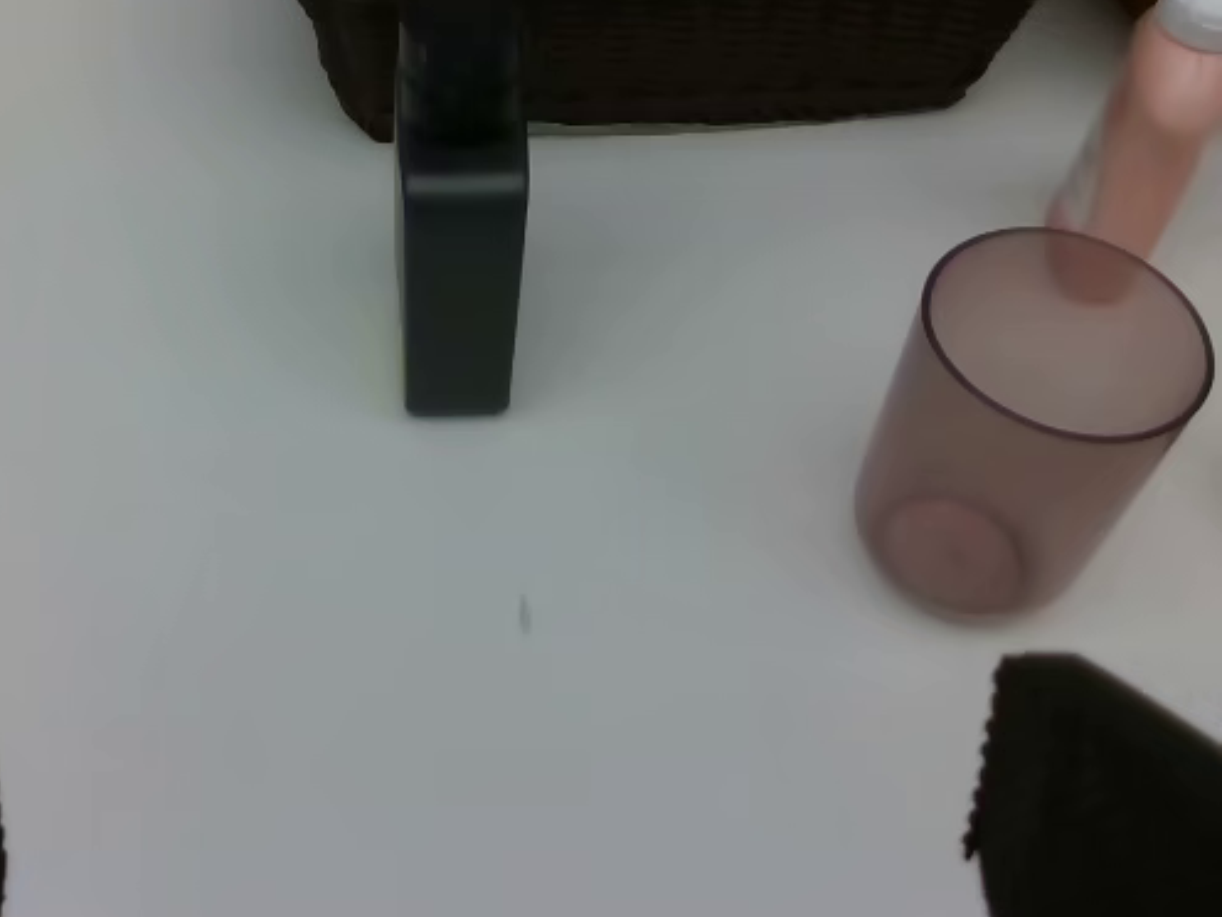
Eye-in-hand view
Stitching this image onto the left end of a panorama, would the translucent purplish cup sit nearer the stitch line than the far edge? yes
To lose sight of the translucent purplish cup as quickly as possible by panning, which way should the camera go, right or left? left
Where, right or left, would the pink white-capped bottle at <1132, 176> be in a left-right mirrored copy of the picture? left
To hold on to the pink white-capped bottle at <1132, 176> with a single half-width crop, which side should I cut away, left or right? left
